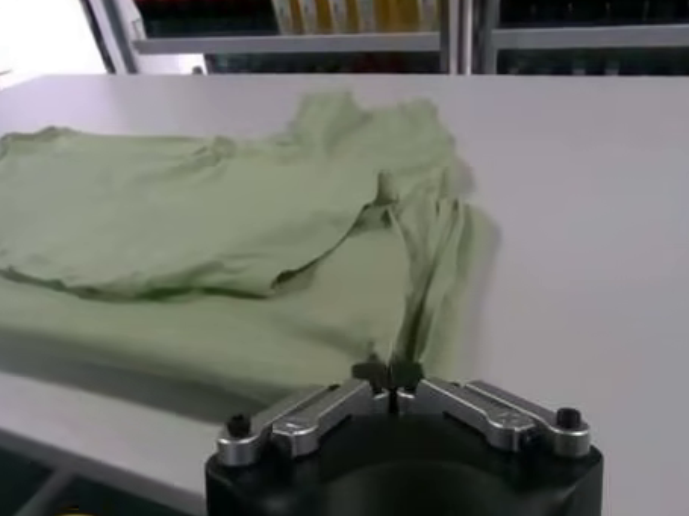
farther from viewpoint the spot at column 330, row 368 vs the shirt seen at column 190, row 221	shirt seen at column 190, row 221
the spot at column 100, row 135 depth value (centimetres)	61.4
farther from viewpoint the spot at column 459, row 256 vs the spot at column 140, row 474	spot at column 459, row 256
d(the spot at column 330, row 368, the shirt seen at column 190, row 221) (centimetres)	20.9
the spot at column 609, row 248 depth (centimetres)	32.8
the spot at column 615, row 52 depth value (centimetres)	114.6
